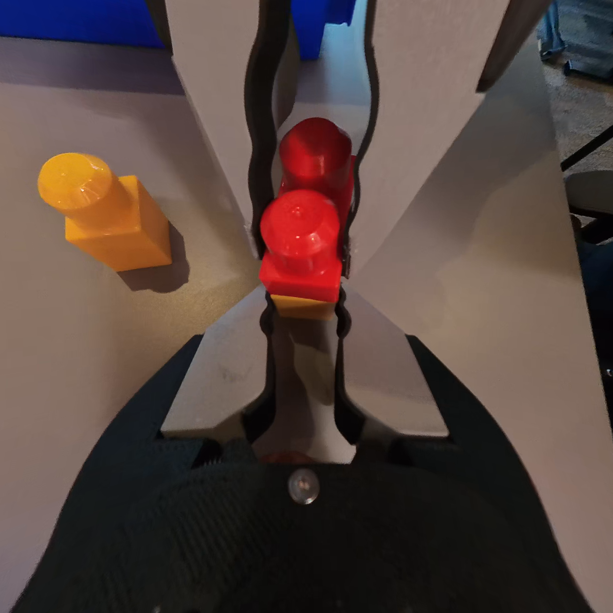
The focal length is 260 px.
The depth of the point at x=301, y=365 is 15 centimeters.
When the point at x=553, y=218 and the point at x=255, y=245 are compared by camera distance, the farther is the point at x=553, y=218.
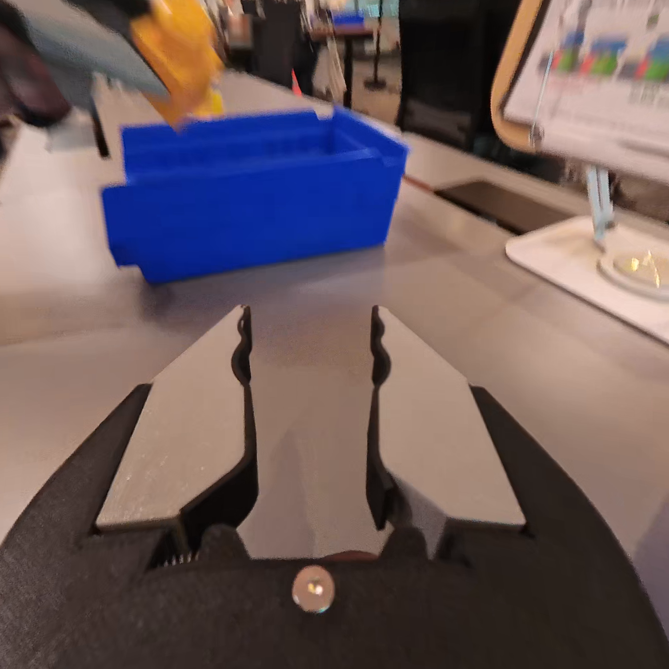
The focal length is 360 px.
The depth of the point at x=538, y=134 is 31 centimeters.
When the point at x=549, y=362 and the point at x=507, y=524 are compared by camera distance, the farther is the point at x=549, y=362.
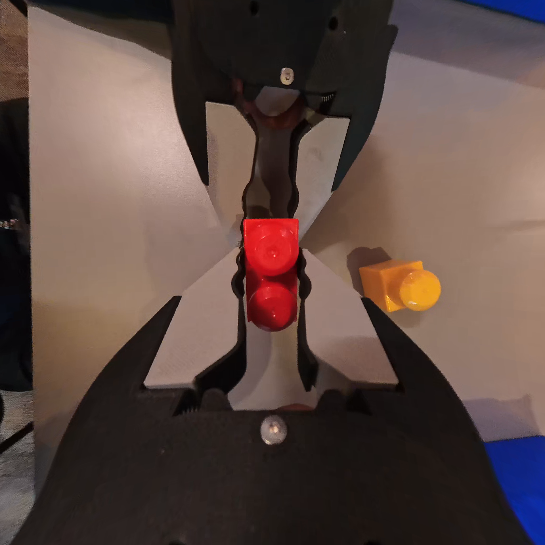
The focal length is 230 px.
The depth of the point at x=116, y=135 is 19 centimeters.
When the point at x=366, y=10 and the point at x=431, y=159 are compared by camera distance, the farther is the point at x=431, y=159.
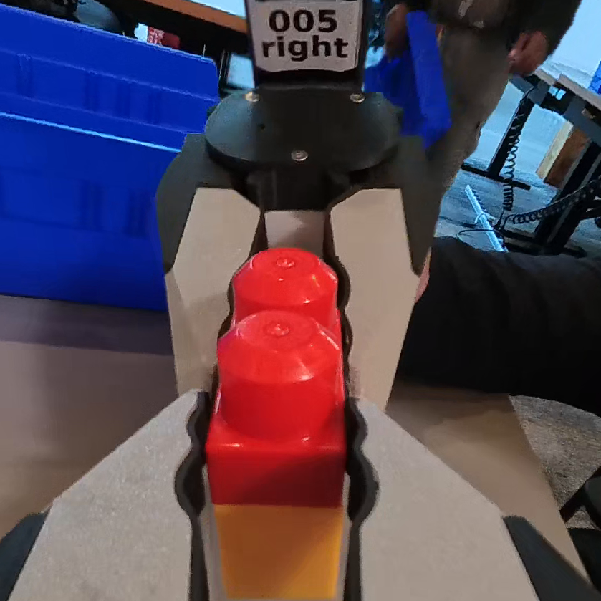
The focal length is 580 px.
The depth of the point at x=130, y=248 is 34 centimeters.
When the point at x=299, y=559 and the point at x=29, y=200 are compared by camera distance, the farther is the point at x=29, y=200.
